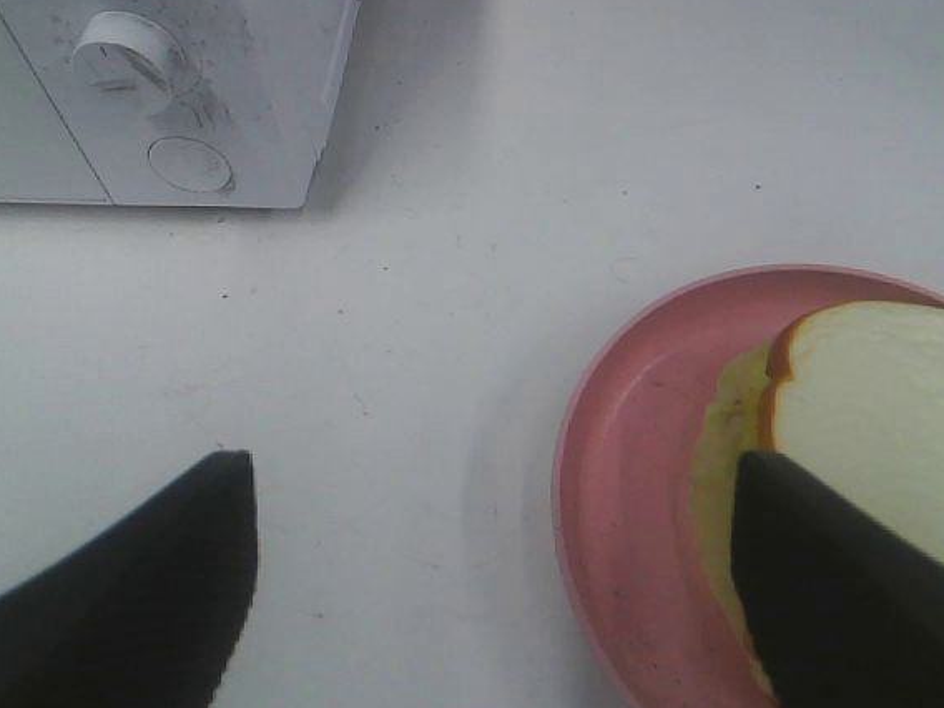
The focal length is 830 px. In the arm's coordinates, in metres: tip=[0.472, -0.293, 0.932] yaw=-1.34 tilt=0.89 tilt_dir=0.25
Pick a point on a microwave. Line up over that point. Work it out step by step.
Microwave: at (155, 67)
Spot straight below the gripper: (495, 669)
Offset right in the picture ≈ -0.125 m
Offset up in the picture ≈ 0.193 m
Picture right, in the arm's axes = (cos(yaw), sin(yaw)) = (cos(-1.34), sin(-1.34)) = (0.229, -0.973)
Picture up, in the arm's axes = (-sin(yaw), cos(yaw)) = (0.973, 0.229)
Move = offset right × picture right + offset up × picture up = -0.125 × (0.229, -0.973) + 0.193 × (0.973, 0.229) = (0.159, 0.166) m
Goal = tip + move = (0.472, -0.293) + (0.159, 0.166) = (0.631, -0.127) m
Length of the move = √(0.159² + 0.166²) = 0.230 m
Already lined up (within 0.02 m)? 0.230 ≥ 0.02, so no
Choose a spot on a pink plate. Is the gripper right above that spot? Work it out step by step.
Pink plate: at (668, 649)
Spot straight below the gripper: (495, 669)
Offset right in the picture ≈ 0.060 m
Offset up in the picture ≈ 0.005 m
Picture right, in the arm's axes = (cos(yaw), sin(yaw)) = (cos(-1.34), sin(-1.34)) = (0.229, -0.973)
Picture up, in the arm's axes = (-sin(yaw), cos(yaw)) = (0.973, 0.229)
Move = offset right × picture right + offset up × picture up = 0.060 × (0.229, -0.973) + 0.005 × (0.973, 0.229) = (0.019, -0.057) m
Goal = tip + move = (0.472, -0.293) + (0.019, -0.057) = (0.491, -0.350) m
Length of the move = √(0.019² + (-0.057)²) = 0.060 m
Lined up (within 0.02 m)? 0.060 ≥ 0.02, so no
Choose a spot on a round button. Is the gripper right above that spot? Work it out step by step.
Round button: at (188, 163)
Spot straight below the gripper: (495, 669)
Offset right in the picture ≈ -0.137 m
Offset up in the picture ≈ 0.204 m
Picture right, in the arm's axes = (cos(yaw), sin(yaw)) = (cos(-1.34), sin(-1.34)) = (0.229, -0.973)
Picture up, in the arm's axes = (-sin(yaw), cos(yaw)) = (0.973, 0.229)
Move = offset right × picture right + offset up × picture up = -0.137 × (0.229, -0.973) + 0.204 × (0.973, 0.229) = (0.167, 0.180) m
Goal = tip + move = (0.472, -0.293) + (0.167, 0.180) = (0.639, -0.113) m
Length of the move = √(0.167² + 0.180²) = 0.246 m
Lined up (within 0.02 m)? 0.246 ≥ 0.02, so no
